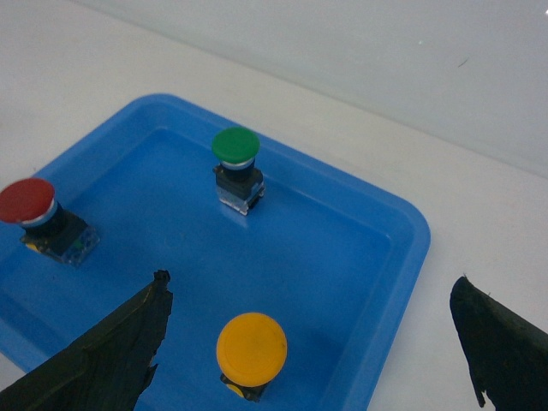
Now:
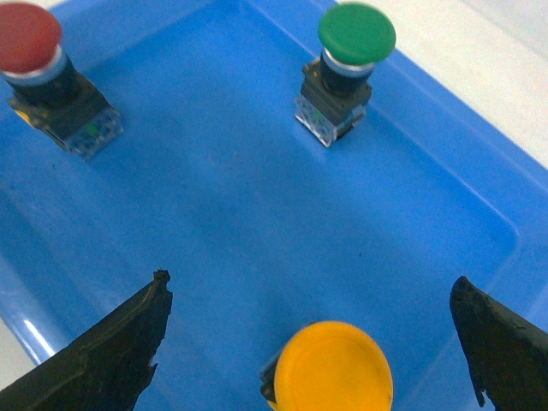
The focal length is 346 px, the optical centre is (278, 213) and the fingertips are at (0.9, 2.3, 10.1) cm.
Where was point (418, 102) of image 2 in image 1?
[299, 170]
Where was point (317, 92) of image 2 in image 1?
[226, 182]
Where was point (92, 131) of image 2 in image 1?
[78, 245]
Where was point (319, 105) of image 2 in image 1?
[230, 190]
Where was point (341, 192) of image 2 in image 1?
[262, 242]
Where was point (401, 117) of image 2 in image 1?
[291, 182]
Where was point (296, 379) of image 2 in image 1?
[227, 348]
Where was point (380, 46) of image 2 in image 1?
[251, 148]
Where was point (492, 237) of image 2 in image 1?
[373, 244]
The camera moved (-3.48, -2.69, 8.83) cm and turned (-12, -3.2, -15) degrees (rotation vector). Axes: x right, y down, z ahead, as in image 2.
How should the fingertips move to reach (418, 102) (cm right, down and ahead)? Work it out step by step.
Same point in image 1: (299, 170)
Lens distortion: small
Without the rotation = (299, 170) rotated by (12, 3.2, 15) degrees = (341, 104)
Shift in x = 341 − 418 = -77 px
Pixels from centre = 341 − 278 = 63 px
Depth = (focal length × move right − pixels from centre × move ahead) ÷ shift = (346 × (-3.48) − 63 × 8.83) ÷ (-77) = (-1204.08 − 556.29) ÷ (-77) = -1760.37 ÷ (-77) = 22.9 cm
Right of the camera ≈ 9.3 cm
Down from the camera ≈ -7.5 cm
From the fingertips = (right, down, depth) − fingertips = (9.3, -7.5, 22.9) − (0.9, 2.3, 10.1) = (8.4, -9.8, 12.8) cm
Would closing now pinch that exact spot? no
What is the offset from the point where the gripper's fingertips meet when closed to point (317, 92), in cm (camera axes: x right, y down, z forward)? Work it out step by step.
Same point in image 1: (226, 182)
Lens distortion: small
Without the rotation = (226, 182) rotated by (12, 3.2, 15) degrees = (263, 97)
Shift in x = 263 − 317 = -54 px
Pixels from centre = 263 − 278 = -15 px
Depth = (focal length × move right − pixels from centre × move ahead) ÷ shift = (346 × (-3.48) − (-15) × 8.83) ÷ (-54) = (-1204.08 − (-132.45)) ÷ (-54) = -1071.63 ÷ (-54) = 19.8 cm
Right of the camera = (x − centre x) × depth ÷ focal length = (317 − 278) × 19.8 ÷ 346 = 2.2 cm
Down from the camera = (y − centre y) × depth ÷ focal length = (92 − 213) × 19.8 ÷ 346 = -6.9 cm
From the fingertips = (right, down, depth) − fingertips = (2.2, -6.9, 19.8) − (0.9, 2.3, 10.1) = (1.3, -9.2, 9.7) cm
Would closing now pinch that exact spot? no
